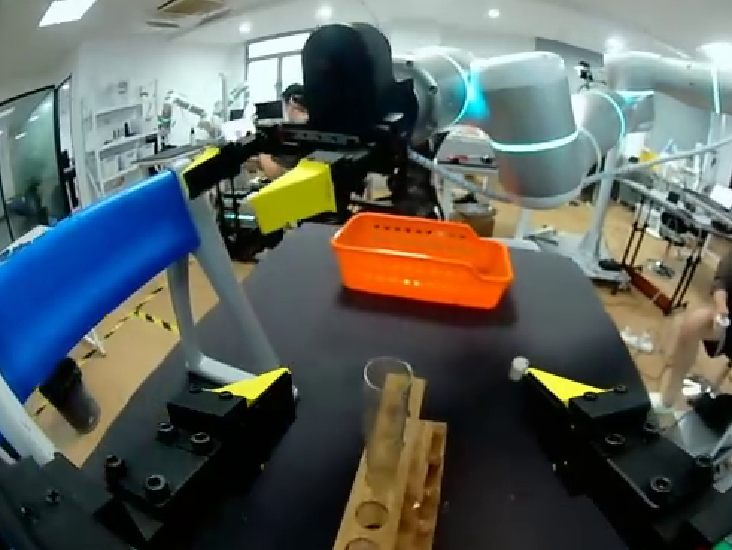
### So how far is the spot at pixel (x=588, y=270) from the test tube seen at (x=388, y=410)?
2321 millimetres

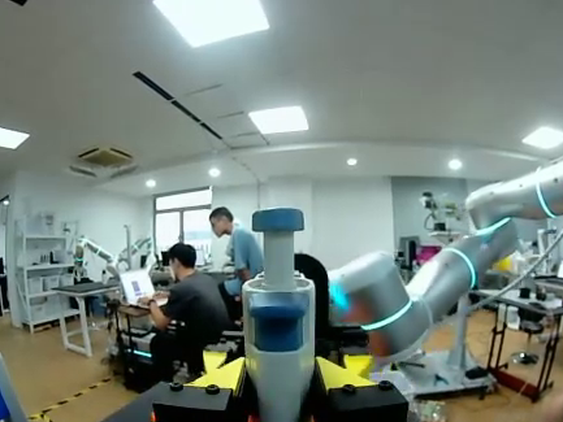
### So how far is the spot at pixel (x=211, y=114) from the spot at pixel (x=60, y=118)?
1747 millimetres

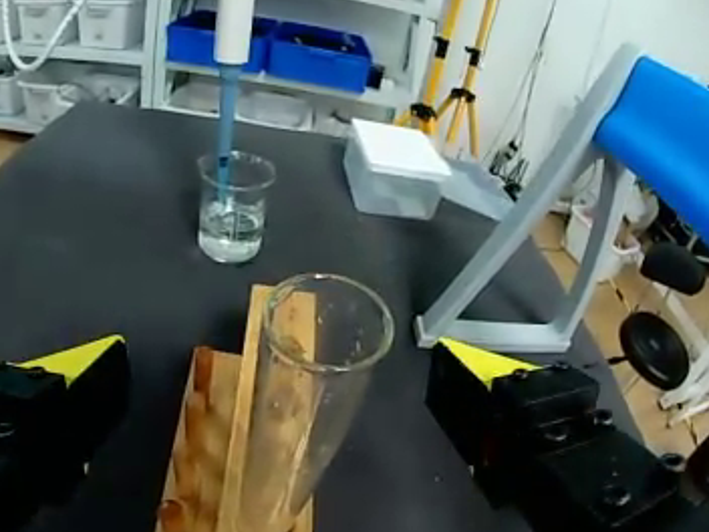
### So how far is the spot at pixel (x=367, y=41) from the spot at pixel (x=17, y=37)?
1857 millimetres

